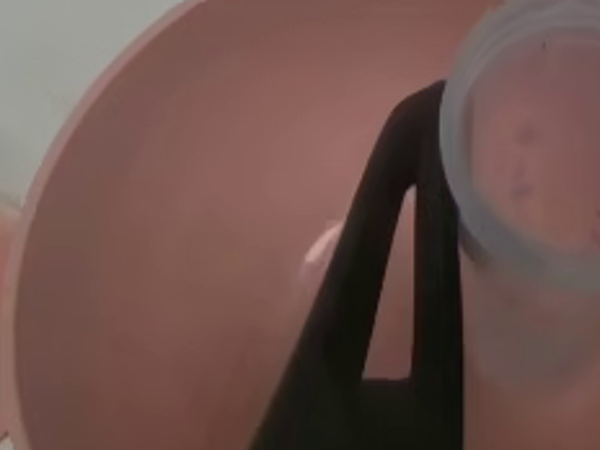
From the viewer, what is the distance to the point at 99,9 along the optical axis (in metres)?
0.287

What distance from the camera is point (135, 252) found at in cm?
20.2

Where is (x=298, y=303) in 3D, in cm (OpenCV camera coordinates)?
(0.1, 2.1, 23.1)

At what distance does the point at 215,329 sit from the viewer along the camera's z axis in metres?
0.217

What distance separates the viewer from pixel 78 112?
0.185 meters

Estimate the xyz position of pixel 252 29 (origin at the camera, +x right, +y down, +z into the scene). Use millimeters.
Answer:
(-10, -44, 194)

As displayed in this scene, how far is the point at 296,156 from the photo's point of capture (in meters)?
0.219

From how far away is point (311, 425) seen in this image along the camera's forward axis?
0.257 ft

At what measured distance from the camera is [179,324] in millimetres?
211

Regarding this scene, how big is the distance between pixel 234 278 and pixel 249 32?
0.205ft

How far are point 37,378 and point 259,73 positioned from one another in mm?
80

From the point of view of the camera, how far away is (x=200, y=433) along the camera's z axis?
0.202 m

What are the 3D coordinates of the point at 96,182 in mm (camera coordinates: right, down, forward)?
(-41, -9, 191)

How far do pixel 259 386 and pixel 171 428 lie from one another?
0.028 metres

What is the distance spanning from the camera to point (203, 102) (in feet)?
0.653
